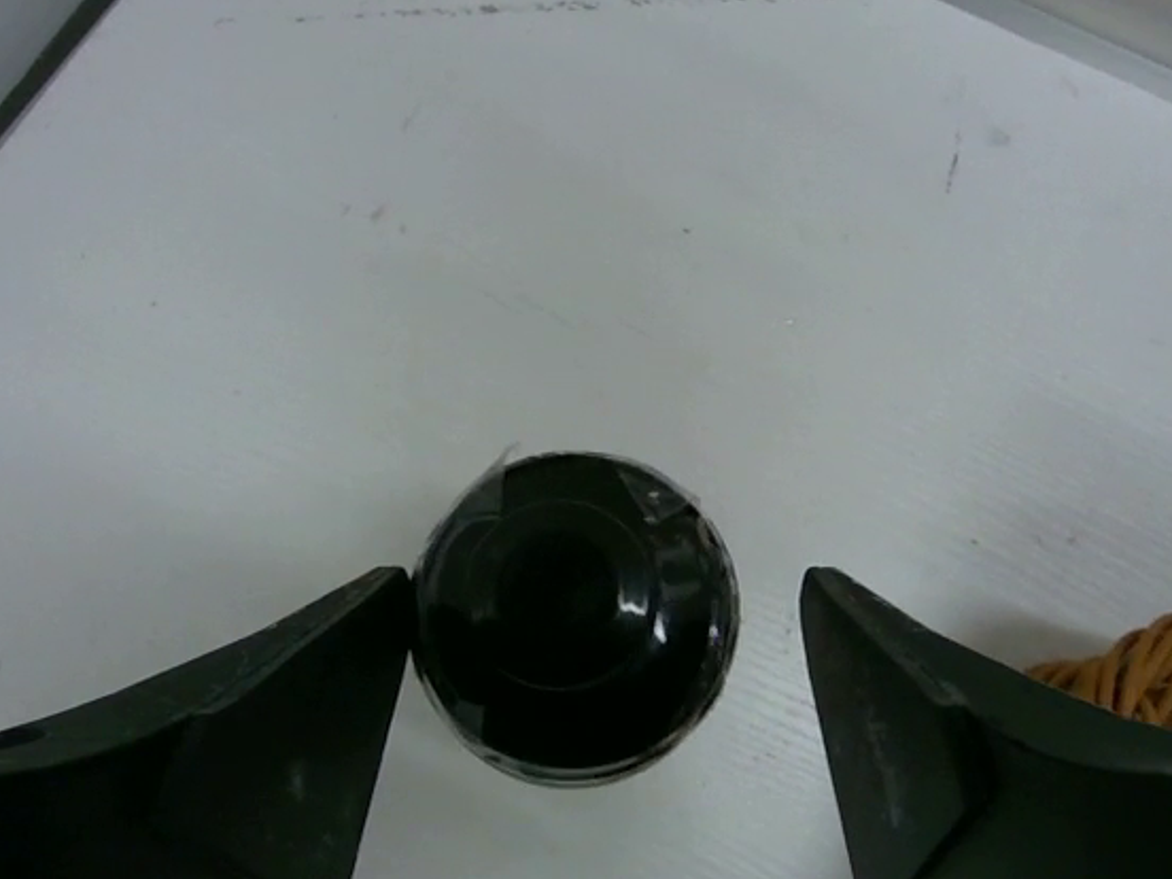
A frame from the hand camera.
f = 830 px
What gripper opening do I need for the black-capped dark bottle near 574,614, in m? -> 0.057
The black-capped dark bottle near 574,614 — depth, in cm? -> 13.4
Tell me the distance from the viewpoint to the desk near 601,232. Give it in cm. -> 27.8
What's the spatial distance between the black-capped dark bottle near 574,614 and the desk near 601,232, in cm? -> 18.0
